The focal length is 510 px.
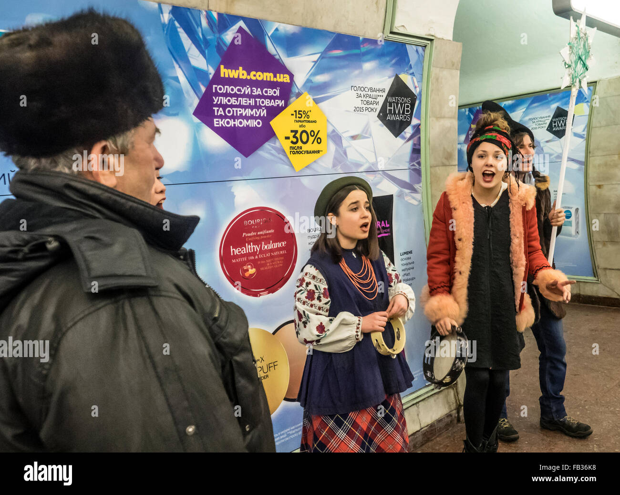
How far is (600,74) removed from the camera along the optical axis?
19.8 ft

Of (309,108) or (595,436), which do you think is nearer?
(309,108)

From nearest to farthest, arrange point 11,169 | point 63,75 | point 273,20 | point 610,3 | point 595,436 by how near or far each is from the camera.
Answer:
1. point 63,75
2. point 11,169
3. point 273,20
4. point 595,436
5. point 610,3

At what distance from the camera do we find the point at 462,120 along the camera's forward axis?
7.25 meters

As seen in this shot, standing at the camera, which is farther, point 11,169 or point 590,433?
point 590,433

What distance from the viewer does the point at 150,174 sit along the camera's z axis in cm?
125

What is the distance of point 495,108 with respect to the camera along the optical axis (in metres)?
2.83

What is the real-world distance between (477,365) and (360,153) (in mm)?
1287

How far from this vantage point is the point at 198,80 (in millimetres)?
2053

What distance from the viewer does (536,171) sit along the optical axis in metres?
3.18

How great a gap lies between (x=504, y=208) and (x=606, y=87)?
448 cm

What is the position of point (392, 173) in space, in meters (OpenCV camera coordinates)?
(0.50, -0.44, 3.04)

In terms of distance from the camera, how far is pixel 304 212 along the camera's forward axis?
8.31ft

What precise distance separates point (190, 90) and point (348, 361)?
1353 millimetres

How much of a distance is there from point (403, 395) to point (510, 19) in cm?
517

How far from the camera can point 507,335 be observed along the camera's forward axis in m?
2.63

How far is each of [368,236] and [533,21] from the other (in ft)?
17.0

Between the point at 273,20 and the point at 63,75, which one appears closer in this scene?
the point at 63,75

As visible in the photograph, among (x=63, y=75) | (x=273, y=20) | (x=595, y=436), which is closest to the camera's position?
(x=63, y=75)

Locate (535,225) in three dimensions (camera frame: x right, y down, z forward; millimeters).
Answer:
(1258, -125, 2820)

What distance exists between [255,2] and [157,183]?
1169 mm

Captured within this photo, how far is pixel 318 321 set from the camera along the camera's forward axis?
2.23 metres
